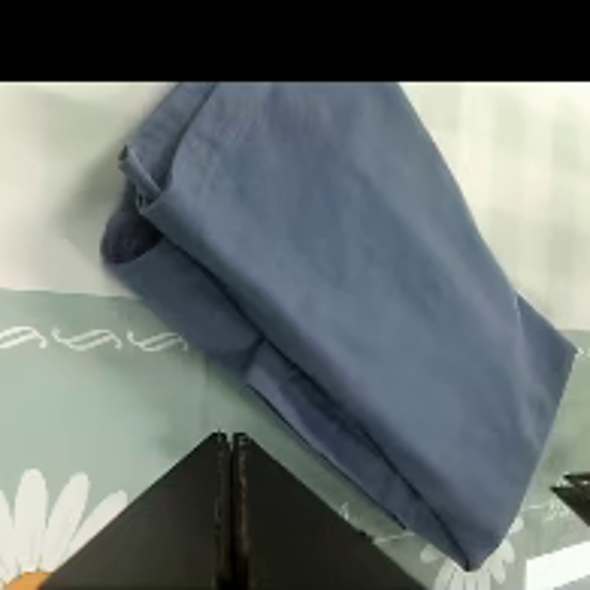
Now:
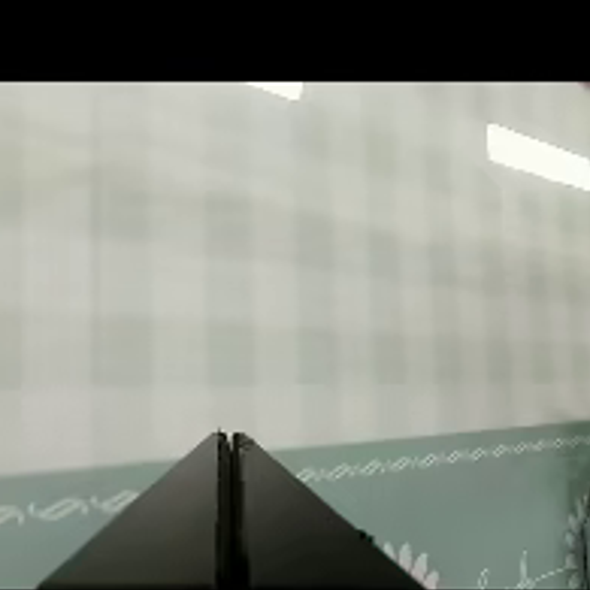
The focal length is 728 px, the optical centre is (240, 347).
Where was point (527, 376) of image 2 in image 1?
out of view
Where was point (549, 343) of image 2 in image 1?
out of view
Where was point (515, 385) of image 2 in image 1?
out of view
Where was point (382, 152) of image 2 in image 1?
out of view
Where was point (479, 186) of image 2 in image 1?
out of view
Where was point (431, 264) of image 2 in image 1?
[555, 142]
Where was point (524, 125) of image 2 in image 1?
out of view
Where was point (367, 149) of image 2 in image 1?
out of view
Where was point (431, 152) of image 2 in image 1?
out of view
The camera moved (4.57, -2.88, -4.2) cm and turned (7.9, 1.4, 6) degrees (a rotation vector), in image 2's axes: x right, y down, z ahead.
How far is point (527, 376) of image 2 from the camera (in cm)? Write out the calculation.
Match in image 1: out of view, so can't triangulate
Depth ≈ 64.4 cm
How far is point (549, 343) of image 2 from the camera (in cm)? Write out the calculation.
Match in image 1: out of view, so can't triangulate
Depth ≈ 67.5 cm
